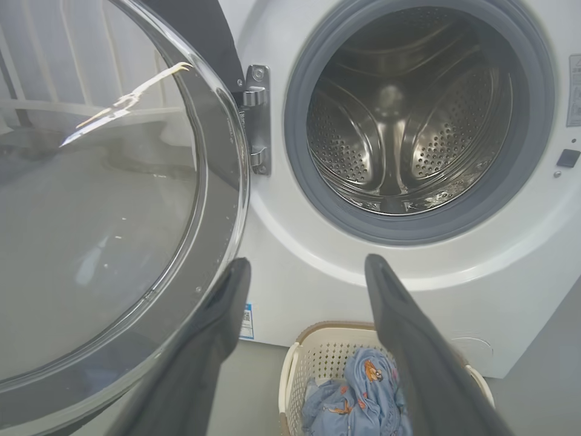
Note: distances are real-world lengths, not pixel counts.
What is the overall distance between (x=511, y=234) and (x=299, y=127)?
33.3cm

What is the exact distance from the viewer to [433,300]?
46.4 centimetres

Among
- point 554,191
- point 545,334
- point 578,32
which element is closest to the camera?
point 578,32

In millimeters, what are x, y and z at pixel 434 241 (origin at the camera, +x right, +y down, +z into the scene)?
(216, 37, 434)

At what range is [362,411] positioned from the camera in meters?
0.423

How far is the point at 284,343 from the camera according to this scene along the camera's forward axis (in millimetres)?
589

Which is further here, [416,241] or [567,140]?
[416,241]

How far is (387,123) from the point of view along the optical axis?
0.650 m

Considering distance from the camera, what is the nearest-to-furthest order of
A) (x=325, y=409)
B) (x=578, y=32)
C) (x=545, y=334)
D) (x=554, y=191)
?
1. (x=578, y=32)
2. (x=554, y=191)
3. (x=325, y=409)
4. (x=545, y=334)

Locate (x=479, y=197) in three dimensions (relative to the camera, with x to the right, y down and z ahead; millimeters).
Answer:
(261, -27, 392)

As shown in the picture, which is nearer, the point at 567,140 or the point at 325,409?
the point at 567,140

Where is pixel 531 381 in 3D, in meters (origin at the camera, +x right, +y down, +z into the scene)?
(0.481, 0.330, 0.553)

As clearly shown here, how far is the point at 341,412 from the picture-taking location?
1.436 ft

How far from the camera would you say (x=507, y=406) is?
51.4 cm

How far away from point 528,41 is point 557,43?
0.106ft

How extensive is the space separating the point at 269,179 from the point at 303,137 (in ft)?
0.266

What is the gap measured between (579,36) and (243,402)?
2.248 feet

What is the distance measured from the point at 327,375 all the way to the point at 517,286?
35.4 centimetres

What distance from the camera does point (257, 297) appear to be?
0.534m

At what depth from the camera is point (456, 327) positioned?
1.594 feet

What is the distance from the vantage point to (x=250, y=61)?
0.349 meters

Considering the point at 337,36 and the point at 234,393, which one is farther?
the point at 234,393

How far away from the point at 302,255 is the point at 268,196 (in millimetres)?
110
